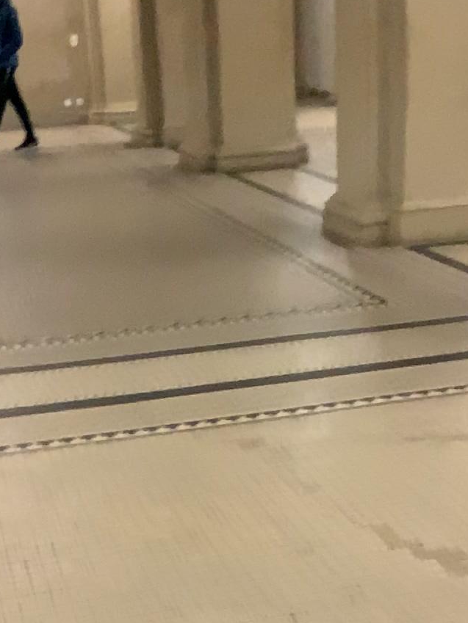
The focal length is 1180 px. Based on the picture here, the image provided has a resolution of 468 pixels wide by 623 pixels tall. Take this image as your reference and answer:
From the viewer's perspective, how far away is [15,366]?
16.4ft

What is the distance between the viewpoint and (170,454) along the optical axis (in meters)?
4.07

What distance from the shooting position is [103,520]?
3.54 m

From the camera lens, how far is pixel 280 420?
14.3 ft

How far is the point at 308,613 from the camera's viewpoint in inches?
115

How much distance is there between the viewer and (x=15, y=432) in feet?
14.3

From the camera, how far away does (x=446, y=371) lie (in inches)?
191

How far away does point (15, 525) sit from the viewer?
11.6 feet
